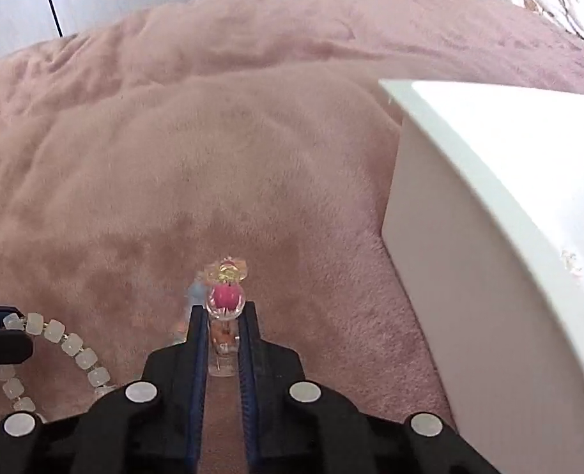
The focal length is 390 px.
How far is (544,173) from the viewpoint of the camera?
0.239 m

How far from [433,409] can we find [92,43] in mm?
455

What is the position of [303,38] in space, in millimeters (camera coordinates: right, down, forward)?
(18, -210, 382)

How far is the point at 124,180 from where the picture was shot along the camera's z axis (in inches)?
9.65

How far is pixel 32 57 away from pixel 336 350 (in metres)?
0.476

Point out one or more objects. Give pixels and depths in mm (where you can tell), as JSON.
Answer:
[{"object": "multicoloured bead bracelet", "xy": [225, 296]}, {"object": "white box", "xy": [513, 251], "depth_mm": 102}, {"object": "white bracelet", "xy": [72, 350]}, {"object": "pink blanket", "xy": [161, 149], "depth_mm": 266}]

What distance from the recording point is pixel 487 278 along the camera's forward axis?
125mm

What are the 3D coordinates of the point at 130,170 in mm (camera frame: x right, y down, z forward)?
(-110, -45, 251)

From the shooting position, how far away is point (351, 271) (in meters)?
0.213

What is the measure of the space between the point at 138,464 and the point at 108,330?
0.133 metres

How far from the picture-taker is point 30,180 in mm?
246

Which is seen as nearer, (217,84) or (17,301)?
(17,301)

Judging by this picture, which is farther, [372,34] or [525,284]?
[372,34]

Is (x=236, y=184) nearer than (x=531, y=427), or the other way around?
(x=531, y=427)

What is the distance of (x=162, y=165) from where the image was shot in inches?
10.04

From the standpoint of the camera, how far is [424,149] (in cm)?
16.0

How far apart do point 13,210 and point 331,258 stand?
0.219 metres

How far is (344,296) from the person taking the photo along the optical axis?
0.201m
